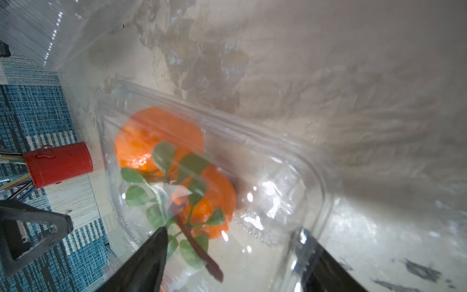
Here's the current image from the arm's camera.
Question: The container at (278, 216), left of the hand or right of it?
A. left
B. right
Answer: B. right

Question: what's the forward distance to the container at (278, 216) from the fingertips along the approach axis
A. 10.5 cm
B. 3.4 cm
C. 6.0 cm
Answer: B. 3.4 cm

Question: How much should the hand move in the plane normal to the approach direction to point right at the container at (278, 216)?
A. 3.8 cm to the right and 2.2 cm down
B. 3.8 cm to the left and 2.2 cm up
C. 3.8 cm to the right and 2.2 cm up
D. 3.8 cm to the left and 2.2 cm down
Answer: A. 3.8 cm to the right and 2.2 cm down

